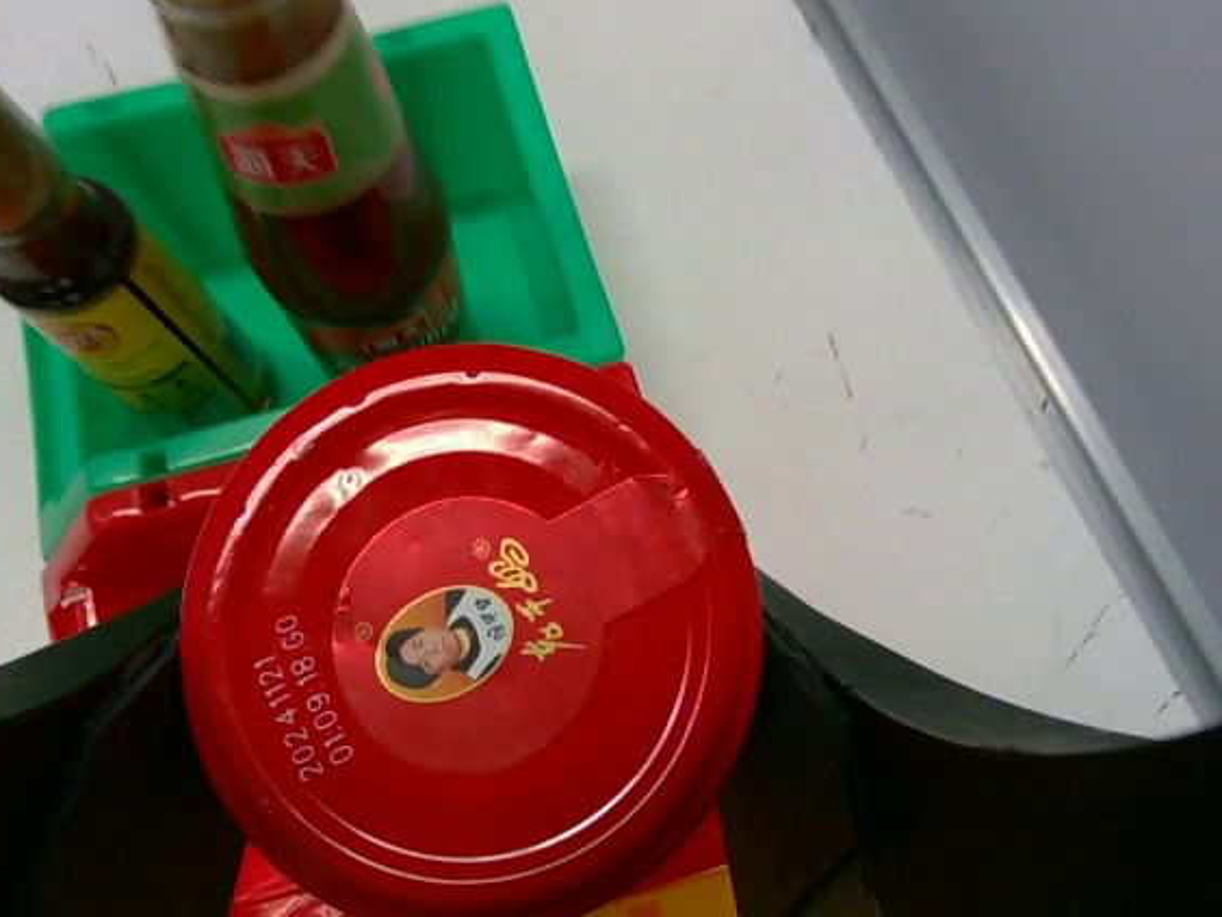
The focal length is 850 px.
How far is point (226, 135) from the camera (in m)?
0.160
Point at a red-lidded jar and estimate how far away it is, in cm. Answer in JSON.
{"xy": [473, 601], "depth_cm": 9.1}
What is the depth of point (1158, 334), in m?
0.297
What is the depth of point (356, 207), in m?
0.182
